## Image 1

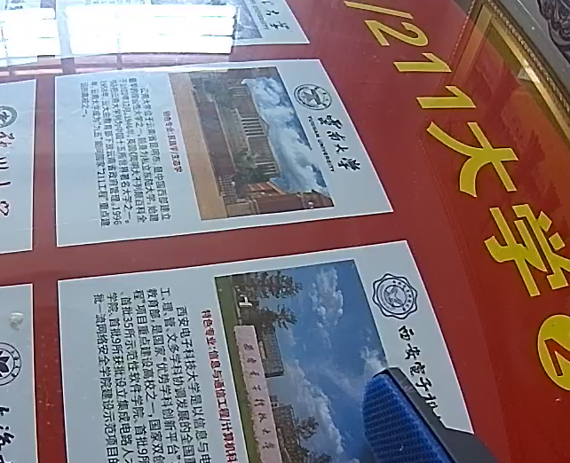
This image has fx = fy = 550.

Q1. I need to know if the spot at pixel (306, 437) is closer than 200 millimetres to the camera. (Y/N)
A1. Y

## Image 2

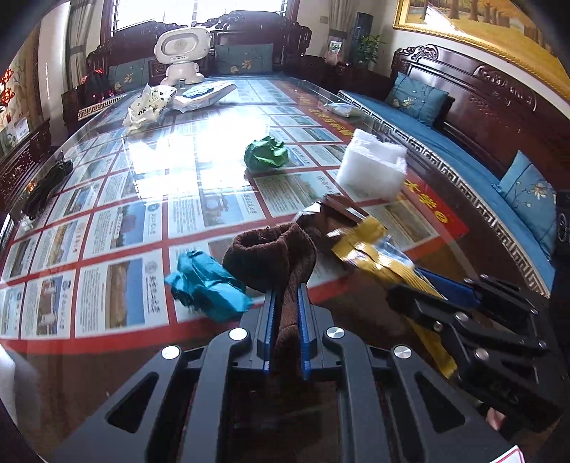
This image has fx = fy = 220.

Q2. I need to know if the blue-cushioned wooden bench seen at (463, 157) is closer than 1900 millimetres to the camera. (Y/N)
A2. Y

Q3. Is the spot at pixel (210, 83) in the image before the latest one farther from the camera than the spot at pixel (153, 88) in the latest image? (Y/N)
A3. N

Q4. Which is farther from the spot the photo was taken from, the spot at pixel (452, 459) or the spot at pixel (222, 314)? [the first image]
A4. spot at pixel (222, 314)

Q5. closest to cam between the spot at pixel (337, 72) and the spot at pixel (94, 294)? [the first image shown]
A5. spot at pixel (94, 294)

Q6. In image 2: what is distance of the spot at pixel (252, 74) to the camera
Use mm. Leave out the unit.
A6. 1487

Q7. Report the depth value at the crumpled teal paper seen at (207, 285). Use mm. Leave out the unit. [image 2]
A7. 107

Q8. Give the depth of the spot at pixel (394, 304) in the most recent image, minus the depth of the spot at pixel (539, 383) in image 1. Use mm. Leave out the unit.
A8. -22

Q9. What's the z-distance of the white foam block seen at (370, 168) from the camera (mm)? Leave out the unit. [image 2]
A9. 238

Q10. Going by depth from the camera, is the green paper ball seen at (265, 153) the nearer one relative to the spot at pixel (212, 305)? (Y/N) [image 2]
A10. N

